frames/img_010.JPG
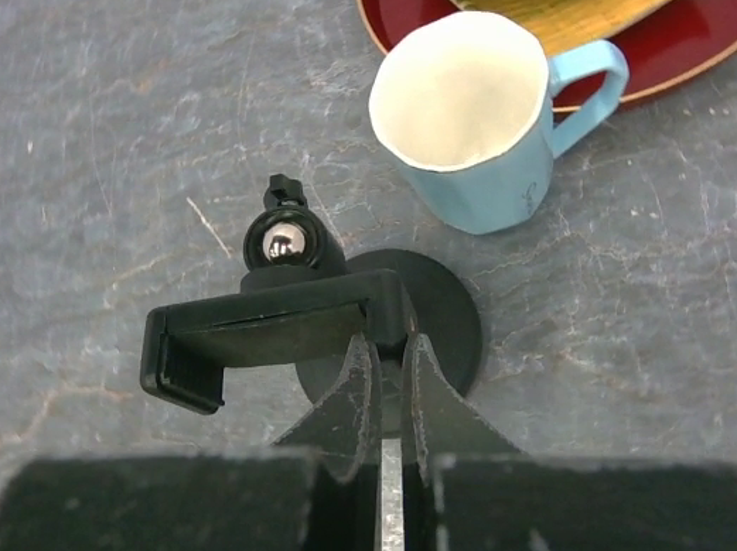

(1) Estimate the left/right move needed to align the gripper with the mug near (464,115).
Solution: 3.0cm right
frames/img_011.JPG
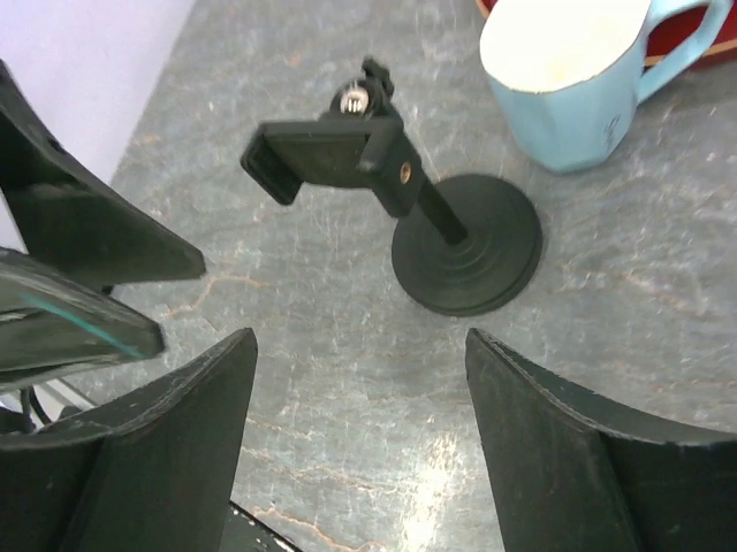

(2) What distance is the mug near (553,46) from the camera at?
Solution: 23.3cm
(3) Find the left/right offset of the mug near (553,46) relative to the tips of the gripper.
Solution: 10.1cm right
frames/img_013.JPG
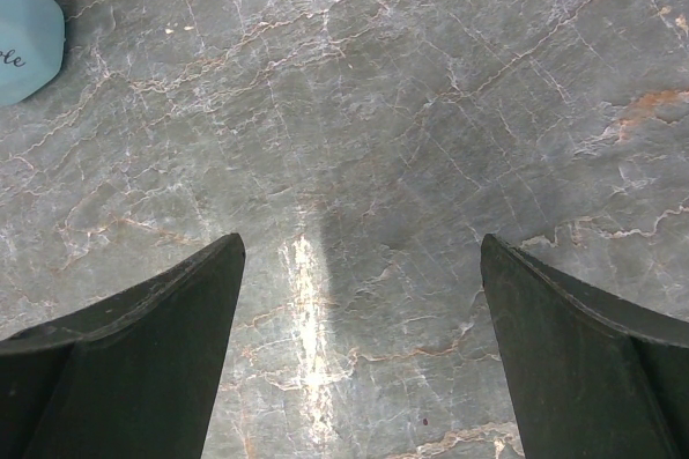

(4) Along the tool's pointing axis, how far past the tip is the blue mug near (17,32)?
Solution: 9.3cm
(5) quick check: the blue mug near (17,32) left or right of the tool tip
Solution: Left
